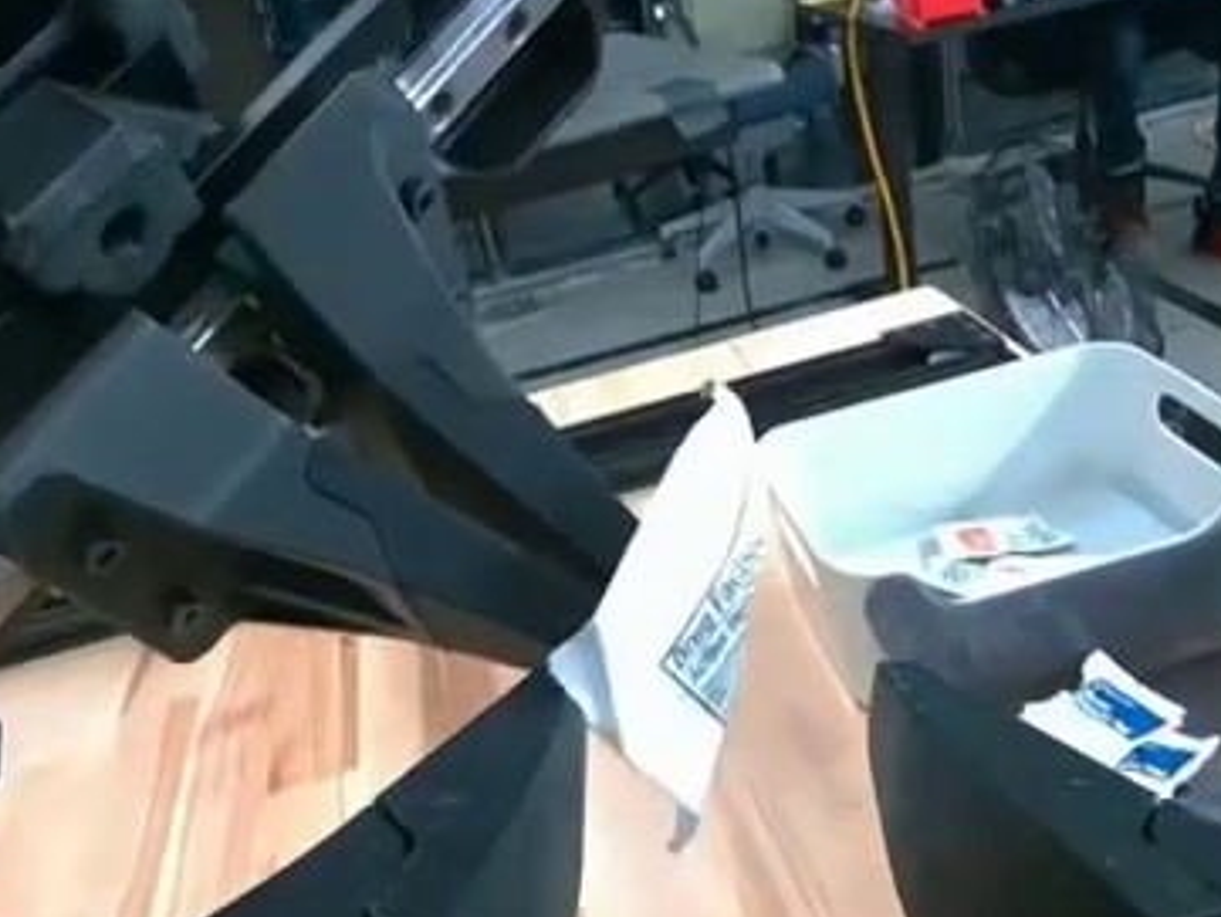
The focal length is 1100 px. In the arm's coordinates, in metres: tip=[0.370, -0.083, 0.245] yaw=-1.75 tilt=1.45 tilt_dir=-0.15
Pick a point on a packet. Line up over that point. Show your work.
Packet: pixel (688, 631)
Spot straight below the gripper: below the picture
Error right in the picture ≈ -0.005 m
Error up in the picture ≈ 0.008 m
Picture right, in the arm's axes = (cos(yaw), sin(yaw)) = (cos(-1.75), sin(-1.75)) = (-0.178, -0.984)
Picture up, in the arm's axes = (-sin(yaw), cos(yaw)) = (0.984, -0.178)
Move = error right × picture right + error up × picture up = -0.005 × (-0.178, -0.984) + 0.008 × (0.984, -0.178) = (0.009, 0.003) m
Target = tip + move = (0.370, -0.083) + (0.009, 0.003) = (0.379, -0.080) m
Length of the move = √(0.009² + 0.003²) = 0.009 m
Already lined up (within 0.02 m)? 0.009 < 0.02, so yes
